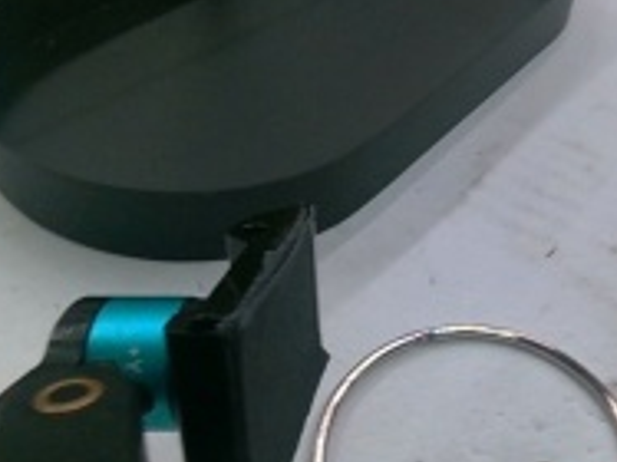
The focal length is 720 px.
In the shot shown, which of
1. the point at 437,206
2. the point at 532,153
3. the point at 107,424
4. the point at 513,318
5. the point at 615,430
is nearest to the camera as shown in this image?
the point at 107,424

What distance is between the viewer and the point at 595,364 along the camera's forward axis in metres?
0.20

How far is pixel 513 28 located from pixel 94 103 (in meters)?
0.16

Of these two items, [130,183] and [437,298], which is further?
[130,183]

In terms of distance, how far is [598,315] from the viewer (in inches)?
8.51

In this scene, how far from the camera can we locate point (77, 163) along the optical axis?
257 millimetres

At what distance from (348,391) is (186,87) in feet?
0.48

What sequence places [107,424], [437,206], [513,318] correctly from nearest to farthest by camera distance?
[107,424], [513,318], [437,206]

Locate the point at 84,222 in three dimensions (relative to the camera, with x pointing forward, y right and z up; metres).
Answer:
(0.225, -0.064, 0.002)

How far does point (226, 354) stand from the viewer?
79 mm

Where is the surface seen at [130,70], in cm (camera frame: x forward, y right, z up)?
(29.4, -6.6, 6.1)

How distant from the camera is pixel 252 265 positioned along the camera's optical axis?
3.70 inches

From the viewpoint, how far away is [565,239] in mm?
238

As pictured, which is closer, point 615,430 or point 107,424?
point 107,424

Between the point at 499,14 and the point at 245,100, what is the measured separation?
138 millimetres

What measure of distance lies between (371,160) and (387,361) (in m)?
0.07

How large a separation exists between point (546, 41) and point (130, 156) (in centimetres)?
18.7

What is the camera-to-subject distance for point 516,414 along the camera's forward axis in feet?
0.63

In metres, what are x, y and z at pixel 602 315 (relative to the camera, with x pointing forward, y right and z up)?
(0.216, 0.094, -0.027)

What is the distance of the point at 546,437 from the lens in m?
0.19

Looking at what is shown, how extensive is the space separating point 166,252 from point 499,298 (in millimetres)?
103

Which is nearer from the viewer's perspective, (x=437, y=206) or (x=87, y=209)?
(x=87, y=209)

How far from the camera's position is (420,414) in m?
0.19
